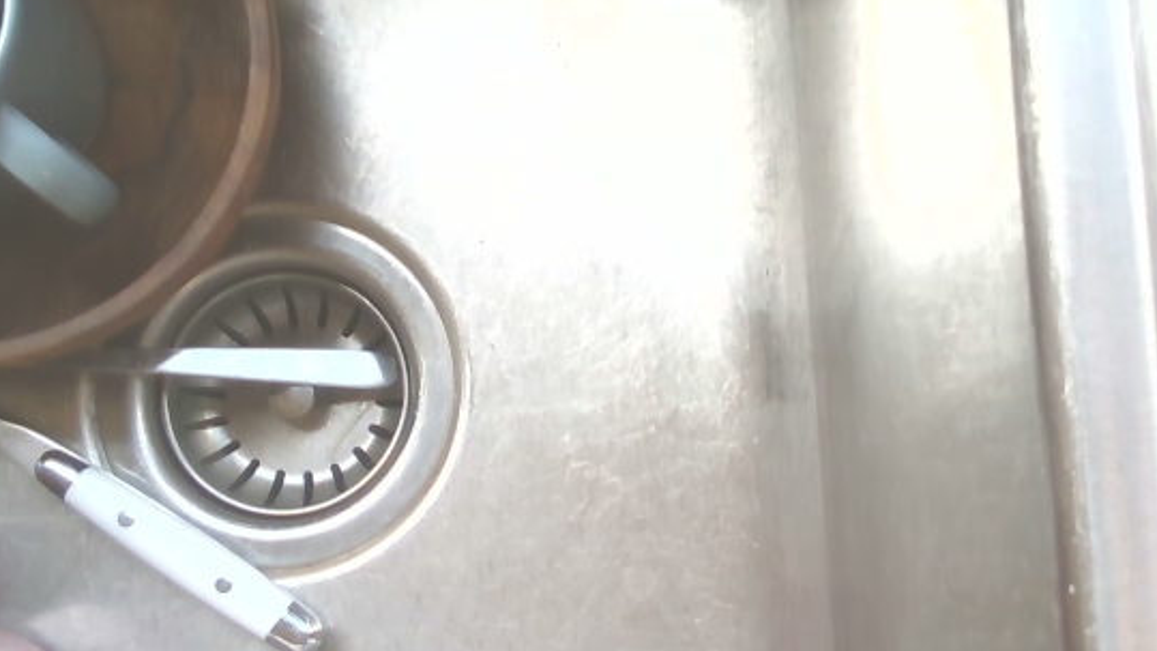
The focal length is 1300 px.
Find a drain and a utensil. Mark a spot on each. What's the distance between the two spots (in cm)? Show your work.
Drain: at (299, 447), depth: about 40.9 cm
Utensil: at (213, 574), depth: about 38.5 cm
Difference across the image: about 4.0 cm
Depth difference = 40.9 - 38.5 = 2.4 cm
Straight-line distance = sqrt(difference across the image^2 + depth difference^2) = sqrt(4.0^2 + 2.4^2) = 4.7 cm
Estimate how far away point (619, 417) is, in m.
0.40
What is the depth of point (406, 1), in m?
0.41
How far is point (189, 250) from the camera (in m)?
0.36
